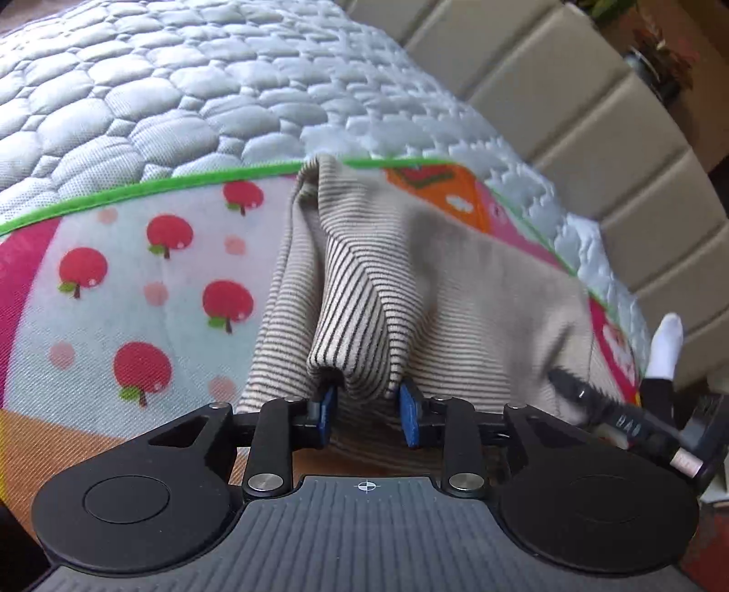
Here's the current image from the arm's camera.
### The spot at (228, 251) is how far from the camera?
roughly 19.4 cm

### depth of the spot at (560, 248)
roughly 48.9 cm

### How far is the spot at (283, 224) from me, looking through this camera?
roughly 22.5 cm

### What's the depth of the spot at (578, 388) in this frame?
roughly 19.9 cm

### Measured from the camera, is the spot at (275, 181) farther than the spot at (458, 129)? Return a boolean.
false

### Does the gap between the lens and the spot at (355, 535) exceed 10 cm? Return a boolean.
false

